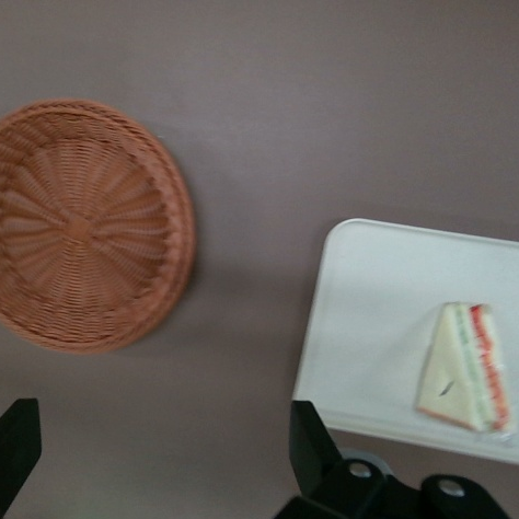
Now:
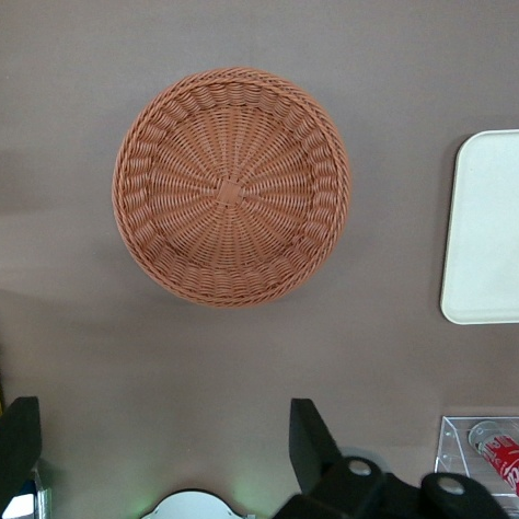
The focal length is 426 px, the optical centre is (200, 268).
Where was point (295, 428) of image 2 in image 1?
on the gripper
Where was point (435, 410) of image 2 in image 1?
hidden
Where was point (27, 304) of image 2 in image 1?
out of view
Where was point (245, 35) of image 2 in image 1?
[122, 72]
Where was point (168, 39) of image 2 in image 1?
[44, 62]
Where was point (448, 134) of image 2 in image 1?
[321, 213]
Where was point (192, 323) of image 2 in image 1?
[33, 358]
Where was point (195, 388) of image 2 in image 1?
hidden
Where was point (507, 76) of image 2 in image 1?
[388, 165]
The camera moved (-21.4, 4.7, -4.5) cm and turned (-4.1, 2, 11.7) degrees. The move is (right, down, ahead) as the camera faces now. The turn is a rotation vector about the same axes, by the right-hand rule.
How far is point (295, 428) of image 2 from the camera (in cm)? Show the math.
Same point in image 1: it moves with the camera, so can't triangulate
Estimated depth ≈ 13.8 cm
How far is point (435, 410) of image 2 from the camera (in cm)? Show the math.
Same point in image 1: hidden, so can't triangulate
Estimated depth ≈ 65.5 cm
